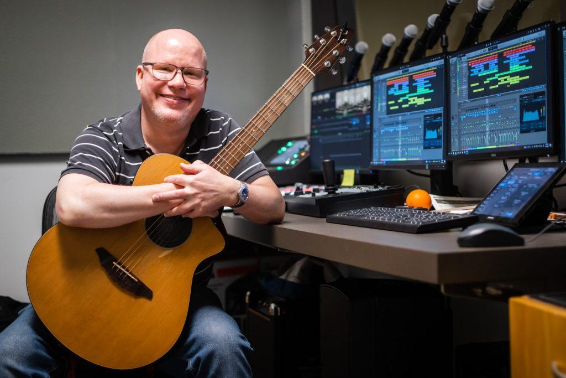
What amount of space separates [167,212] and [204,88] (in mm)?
503

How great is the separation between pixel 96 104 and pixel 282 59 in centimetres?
114

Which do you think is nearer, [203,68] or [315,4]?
[203,68]

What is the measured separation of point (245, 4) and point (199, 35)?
0.36m

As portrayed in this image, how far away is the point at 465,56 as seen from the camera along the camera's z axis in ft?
5.07

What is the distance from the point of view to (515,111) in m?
1.37

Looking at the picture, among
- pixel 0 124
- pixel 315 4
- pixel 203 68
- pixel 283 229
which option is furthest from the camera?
pixel 315 4

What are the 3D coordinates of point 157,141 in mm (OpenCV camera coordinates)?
(-402, -152, 1525)

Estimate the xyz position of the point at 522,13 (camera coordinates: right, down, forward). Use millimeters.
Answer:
(805, -591, 1598)

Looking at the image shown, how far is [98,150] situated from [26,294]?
1.23m

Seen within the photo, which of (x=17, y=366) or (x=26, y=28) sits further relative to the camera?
(x=26, y=28)

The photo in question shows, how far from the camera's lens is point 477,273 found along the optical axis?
0.82m

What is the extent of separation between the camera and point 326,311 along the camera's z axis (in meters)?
1.50

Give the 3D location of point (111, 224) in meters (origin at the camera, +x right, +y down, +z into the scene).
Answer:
(-0.44, 0.09, 1.23)

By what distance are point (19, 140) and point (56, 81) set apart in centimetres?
33

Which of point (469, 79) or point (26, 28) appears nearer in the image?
point (469, 79)

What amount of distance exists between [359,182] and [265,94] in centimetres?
98

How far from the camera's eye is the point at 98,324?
119cm

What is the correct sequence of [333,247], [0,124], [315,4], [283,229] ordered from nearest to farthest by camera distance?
[333,247], [283,229], [0,124], [315,4]

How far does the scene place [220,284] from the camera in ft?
7.52

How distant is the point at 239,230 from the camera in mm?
1624

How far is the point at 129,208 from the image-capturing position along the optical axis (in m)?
1.21

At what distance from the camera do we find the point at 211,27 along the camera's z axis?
106 inches
